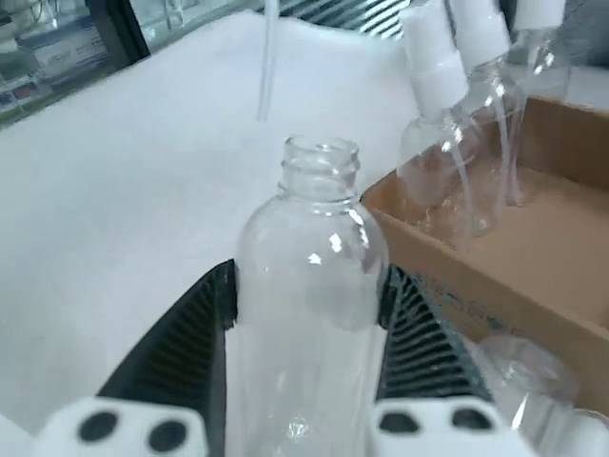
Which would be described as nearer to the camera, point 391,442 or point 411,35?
point 391,442

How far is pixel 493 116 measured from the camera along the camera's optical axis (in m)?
0.234

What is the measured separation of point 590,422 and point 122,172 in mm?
413

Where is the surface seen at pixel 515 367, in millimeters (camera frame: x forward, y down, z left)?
(209, 67, -97)

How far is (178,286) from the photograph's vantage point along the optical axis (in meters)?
0.292

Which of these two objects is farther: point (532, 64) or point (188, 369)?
point (532, 64)

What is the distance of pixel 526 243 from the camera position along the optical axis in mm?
271

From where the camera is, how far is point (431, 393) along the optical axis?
86 millimetres

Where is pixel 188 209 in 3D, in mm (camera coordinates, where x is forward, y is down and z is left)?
(358, -16, 105)

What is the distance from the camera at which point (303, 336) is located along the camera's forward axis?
0.134 meters

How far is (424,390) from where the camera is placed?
8.7 cm

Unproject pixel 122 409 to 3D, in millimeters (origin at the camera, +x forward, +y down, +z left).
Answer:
(74, 31, 33)

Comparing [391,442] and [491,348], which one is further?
[491,348]

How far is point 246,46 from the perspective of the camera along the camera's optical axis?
0.648m

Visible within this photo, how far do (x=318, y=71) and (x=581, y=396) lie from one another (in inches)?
17.81

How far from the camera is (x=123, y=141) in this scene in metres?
0.475

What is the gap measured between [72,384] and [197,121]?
1.043 feet

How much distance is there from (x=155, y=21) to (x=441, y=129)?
21.83 inches

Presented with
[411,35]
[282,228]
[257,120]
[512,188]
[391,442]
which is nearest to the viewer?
[391,442]

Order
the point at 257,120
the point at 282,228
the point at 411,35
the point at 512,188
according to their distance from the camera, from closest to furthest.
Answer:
the point at 282,228
the point at 411,35
the point at 512,188
the point at 257,120

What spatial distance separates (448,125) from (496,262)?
0.324 feet

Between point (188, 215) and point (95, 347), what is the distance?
125 mm

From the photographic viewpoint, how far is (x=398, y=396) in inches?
3.41
